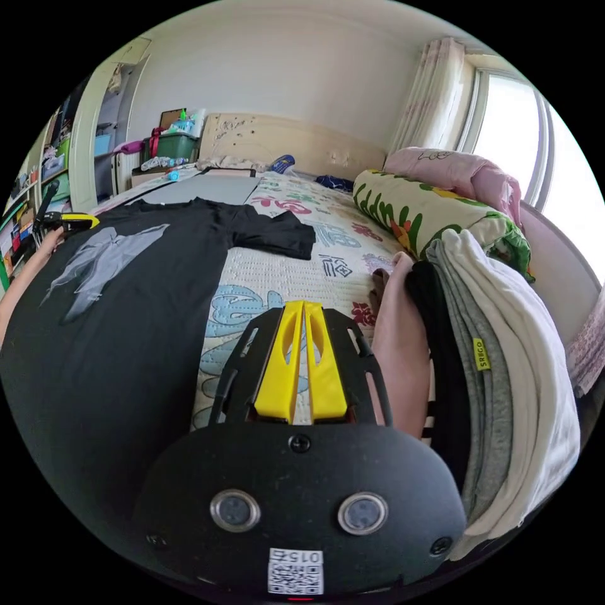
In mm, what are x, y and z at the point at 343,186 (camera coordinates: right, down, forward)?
(554, -1528, 1926)

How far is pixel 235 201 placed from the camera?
62.2 centimetres

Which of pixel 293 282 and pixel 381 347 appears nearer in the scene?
pixel 381 347

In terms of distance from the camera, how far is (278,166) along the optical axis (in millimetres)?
2025

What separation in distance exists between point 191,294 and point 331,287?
0.262m

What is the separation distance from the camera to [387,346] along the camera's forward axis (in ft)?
0.725

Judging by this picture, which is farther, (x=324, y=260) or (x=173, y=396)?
(x=324, y=260)

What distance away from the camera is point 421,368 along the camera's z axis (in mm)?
189

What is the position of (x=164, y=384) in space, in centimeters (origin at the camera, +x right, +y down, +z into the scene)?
(-15.3, 8.8, 15.5)

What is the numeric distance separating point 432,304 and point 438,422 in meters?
0.169

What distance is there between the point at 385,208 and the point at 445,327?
895 mm

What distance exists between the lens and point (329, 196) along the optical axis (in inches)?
51.34

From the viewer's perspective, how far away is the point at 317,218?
70.2 cm

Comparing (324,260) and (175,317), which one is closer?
(175,317)

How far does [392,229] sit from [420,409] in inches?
36.80

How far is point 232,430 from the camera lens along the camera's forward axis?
0.153 feet

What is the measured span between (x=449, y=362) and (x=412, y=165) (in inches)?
51.25

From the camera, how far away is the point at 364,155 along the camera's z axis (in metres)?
2.053

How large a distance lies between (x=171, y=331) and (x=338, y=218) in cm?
84.2

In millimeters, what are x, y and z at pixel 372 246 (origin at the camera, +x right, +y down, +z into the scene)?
(274, -228, 618)

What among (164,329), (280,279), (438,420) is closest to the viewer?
(438,420)

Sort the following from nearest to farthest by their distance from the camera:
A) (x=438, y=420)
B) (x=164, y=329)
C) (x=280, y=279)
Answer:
(x=438, y=420) < (x=164, y=329) < (x=280, y=279)

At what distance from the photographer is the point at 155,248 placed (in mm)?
290
